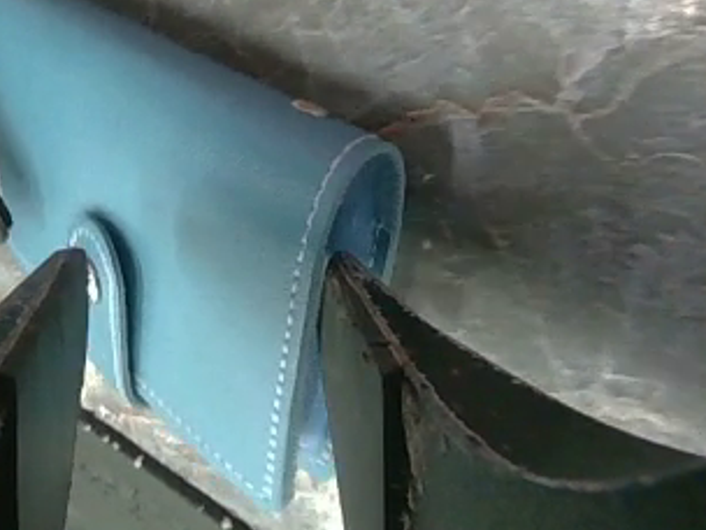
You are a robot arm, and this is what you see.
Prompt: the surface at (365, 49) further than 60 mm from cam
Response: Yes.

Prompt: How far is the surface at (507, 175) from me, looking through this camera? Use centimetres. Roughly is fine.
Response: Around 14 cm.

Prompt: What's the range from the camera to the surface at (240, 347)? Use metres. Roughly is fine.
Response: Around 0.16 m.

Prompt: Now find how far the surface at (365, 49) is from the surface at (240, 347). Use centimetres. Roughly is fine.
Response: Around 6 cm.

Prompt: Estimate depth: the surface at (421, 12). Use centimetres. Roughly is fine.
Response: Around 14 cm.

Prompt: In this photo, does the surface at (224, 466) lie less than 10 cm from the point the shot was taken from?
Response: No.

